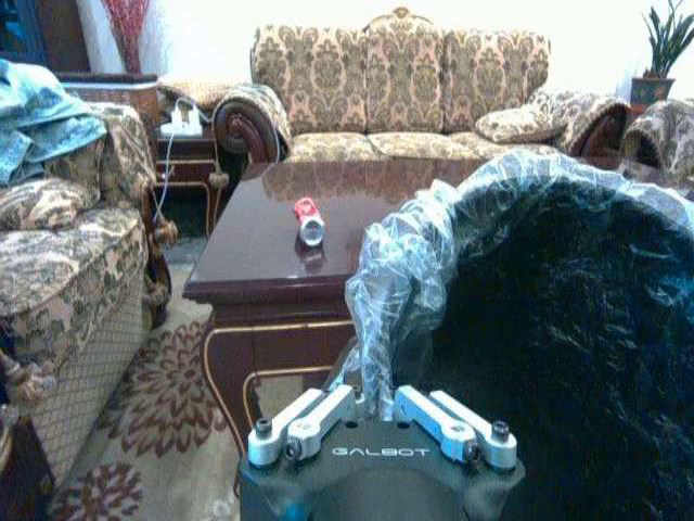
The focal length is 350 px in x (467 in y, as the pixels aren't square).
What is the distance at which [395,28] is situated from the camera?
2.366 m

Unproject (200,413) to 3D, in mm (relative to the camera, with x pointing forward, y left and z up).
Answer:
(1187, 509, -383)

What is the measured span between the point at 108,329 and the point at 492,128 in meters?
2.120

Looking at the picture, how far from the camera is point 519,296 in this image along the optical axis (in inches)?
10.22

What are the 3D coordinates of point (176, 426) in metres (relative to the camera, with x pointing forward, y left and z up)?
(1.145, 0.570, -0.402)

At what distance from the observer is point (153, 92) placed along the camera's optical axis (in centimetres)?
199.9

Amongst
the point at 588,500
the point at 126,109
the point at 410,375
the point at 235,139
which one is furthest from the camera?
the point at 235,139

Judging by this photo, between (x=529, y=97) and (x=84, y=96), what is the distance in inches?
107.12

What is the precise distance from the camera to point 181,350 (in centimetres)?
142.1

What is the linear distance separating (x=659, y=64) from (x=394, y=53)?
2043 mm

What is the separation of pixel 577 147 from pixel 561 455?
215.2cm

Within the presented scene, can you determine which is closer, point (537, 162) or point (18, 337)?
point (537, 162)

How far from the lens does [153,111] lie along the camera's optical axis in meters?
1.984

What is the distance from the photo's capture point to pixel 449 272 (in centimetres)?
18.6

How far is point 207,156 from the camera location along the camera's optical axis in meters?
1.917

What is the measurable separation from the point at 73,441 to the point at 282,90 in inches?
72.41

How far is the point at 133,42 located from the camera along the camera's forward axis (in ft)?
7.513

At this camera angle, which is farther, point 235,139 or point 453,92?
point 453,92

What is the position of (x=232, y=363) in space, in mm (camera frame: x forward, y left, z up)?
(815, 273, -175)

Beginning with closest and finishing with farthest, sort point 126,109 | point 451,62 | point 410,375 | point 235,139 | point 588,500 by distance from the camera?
point 410,375 → point 588,500 → point 126,109 → point 235,139 → point 451,62

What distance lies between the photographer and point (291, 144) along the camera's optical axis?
199.2cm

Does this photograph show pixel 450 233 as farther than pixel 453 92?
No

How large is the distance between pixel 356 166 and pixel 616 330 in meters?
1.285
